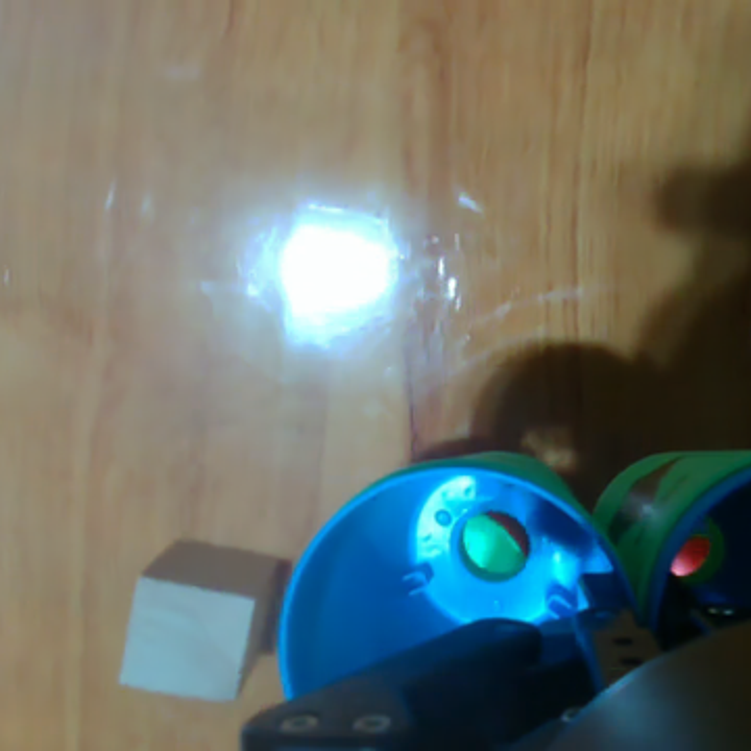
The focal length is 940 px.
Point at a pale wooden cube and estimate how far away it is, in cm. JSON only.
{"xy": [205, 591], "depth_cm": 38.3}
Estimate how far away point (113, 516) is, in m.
0.43
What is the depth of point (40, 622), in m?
0.44
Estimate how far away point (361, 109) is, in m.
0.41
